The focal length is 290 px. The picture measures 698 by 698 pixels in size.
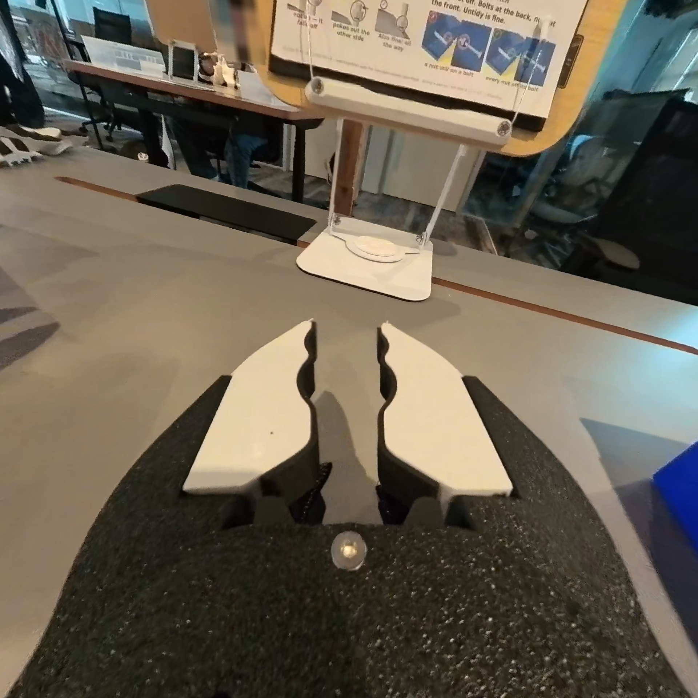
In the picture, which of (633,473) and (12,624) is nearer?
(12,624)

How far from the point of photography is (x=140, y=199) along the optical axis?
1.406 feet

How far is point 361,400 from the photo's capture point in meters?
0.217

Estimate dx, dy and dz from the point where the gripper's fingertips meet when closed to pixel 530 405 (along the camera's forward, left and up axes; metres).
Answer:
(0.100, -0.150, -0.057)

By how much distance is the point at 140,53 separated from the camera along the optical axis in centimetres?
153.2

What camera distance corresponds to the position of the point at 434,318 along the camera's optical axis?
31.9 centimetres

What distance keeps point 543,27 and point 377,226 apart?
27.6 cm

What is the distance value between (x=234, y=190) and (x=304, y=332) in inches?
21.06

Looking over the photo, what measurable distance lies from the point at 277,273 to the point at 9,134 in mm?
545

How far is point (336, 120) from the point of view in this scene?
10.313ft

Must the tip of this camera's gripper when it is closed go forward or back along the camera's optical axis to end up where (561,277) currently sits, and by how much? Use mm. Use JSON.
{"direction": "forward", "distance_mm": 336}

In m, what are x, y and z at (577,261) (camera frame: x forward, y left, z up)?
(0.755, -0.588, 0.226)

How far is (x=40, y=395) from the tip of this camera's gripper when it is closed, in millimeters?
194

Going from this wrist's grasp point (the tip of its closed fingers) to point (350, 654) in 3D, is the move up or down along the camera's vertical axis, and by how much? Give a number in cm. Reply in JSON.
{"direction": "down", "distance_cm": 5.0}

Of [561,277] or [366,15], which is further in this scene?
[561,277]

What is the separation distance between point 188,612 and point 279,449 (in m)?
0.032

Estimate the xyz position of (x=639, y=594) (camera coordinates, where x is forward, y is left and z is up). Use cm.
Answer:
(15.1, -15.0, -12.7)

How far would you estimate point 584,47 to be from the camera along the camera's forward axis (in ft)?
0.914

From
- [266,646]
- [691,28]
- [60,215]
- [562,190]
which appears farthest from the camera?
[691,28]

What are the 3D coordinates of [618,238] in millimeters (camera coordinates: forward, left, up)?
(828, -761, 312)

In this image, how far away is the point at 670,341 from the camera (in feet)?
1.225

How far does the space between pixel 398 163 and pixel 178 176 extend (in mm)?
3372

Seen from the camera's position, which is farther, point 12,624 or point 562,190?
point 562,190

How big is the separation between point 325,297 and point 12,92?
3.636 meters

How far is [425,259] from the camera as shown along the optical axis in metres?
0.428

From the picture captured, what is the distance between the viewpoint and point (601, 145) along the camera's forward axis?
8.507 feet

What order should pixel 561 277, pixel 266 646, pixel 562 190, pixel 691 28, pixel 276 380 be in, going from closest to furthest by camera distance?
pixel 266 646 < pixel 276 380 < pixel 561 277 < pixel 562 190 < pixel 691 28
